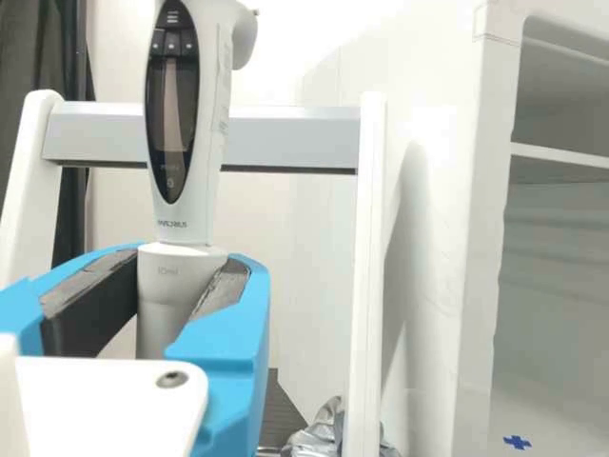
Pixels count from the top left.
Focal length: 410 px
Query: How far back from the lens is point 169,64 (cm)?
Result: 11 cm.
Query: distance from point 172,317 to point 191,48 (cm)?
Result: 7 cm.
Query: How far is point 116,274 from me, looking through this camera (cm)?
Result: 11 cm.
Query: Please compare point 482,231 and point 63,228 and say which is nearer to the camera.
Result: Point 482,231.
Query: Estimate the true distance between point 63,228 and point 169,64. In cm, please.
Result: 113 cm.
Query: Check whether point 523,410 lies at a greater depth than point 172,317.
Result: Yes.
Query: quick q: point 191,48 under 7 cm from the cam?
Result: No.
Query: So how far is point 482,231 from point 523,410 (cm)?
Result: 31 cm.
